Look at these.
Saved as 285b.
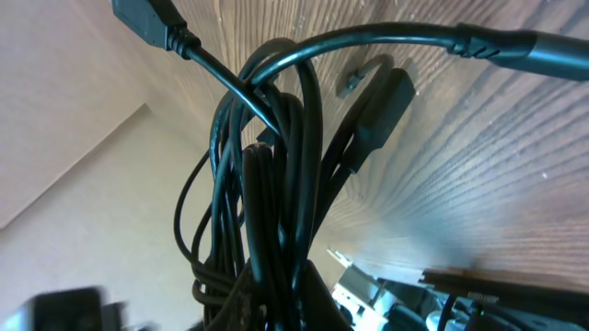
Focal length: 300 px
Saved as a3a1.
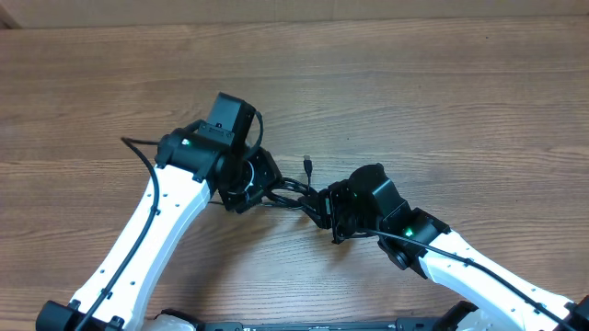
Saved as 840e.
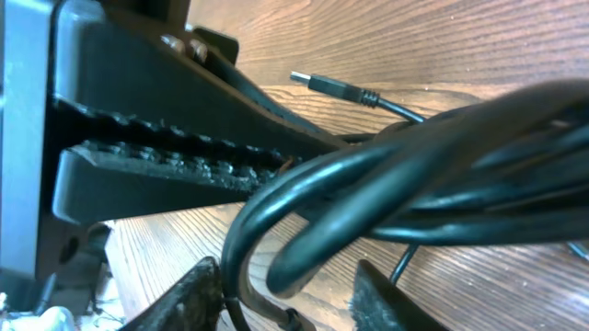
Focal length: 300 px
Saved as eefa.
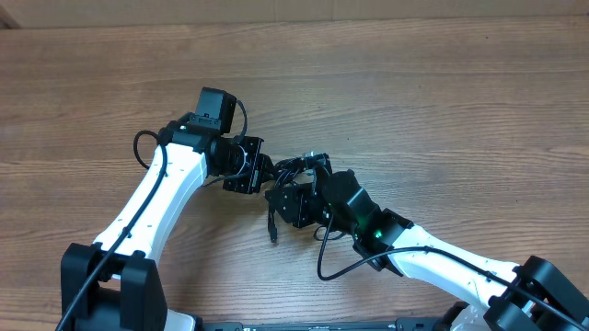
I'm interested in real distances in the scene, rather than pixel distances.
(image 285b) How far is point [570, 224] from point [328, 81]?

180 mm

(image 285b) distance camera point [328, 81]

220 mm

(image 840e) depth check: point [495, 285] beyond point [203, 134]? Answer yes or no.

yes

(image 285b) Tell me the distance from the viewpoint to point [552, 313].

250 mm

